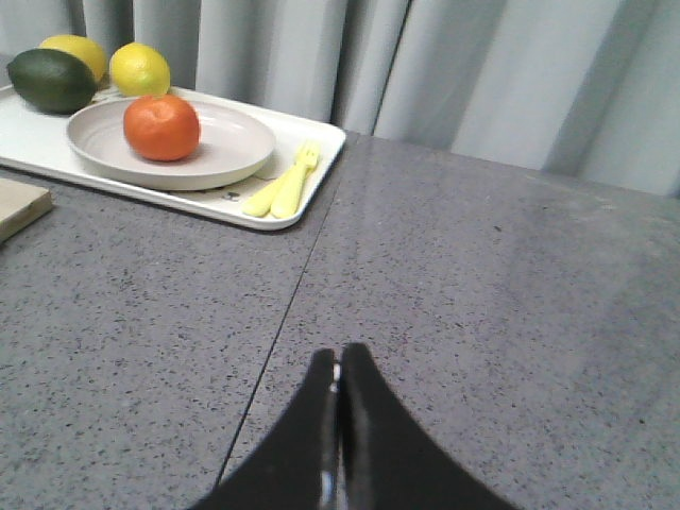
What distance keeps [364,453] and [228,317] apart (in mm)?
283

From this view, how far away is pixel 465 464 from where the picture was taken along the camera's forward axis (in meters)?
0.279

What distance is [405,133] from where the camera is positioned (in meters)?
0.699

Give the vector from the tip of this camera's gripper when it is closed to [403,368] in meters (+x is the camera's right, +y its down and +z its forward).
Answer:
(0.039, 0.048, 0.216)

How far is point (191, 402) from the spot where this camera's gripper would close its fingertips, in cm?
19.4

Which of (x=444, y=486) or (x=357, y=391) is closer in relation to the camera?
(x=444, y=486)

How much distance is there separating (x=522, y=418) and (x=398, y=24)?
0.489 meters

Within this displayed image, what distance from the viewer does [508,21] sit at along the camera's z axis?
2.073ft

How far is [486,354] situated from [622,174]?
0.459 metres

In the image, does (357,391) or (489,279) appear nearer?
(357,391)

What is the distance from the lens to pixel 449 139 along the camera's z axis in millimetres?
722

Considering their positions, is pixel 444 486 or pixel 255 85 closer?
pixel 444 486

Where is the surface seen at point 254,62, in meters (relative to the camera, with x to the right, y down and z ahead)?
(-0.110, -0.242, 0.705)

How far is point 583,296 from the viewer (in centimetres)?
44.0

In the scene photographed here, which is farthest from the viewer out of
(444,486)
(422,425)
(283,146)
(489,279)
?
(283,146)

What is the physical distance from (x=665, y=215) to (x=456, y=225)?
286 mm

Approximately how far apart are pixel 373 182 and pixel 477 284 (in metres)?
0.189

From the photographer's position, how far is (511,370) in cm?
34.8

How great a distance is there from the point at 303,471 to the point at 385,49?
2.100 ft

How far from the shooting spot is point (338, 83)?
0.699 meters

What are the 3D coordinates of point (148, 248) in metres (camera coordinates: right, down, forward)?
(-0.144, 0.004, 0.400)

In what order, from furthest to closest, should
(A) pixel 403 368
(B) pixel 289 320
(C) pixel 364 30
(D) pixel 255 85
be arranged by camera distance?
(D) pixel 255 85
(C) pixel 364 30
(B) pixel 289 320
(A) pixel 403 368

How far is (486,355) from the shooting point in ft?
1.169

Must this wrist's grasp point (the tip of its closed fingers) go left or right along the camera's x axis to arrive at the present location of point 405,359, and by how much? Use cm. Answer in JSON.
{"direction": "right", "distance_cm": 4.2}

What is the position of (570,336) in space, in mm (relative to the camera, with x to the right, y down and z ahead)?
(173, 69, 390)

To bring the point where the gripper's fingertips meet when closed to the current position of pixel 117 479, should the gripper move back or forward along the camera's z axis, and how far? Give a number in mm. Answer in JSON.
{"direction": "forward", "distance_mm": 126}

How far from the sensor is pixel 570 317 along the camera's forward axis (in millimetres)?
412
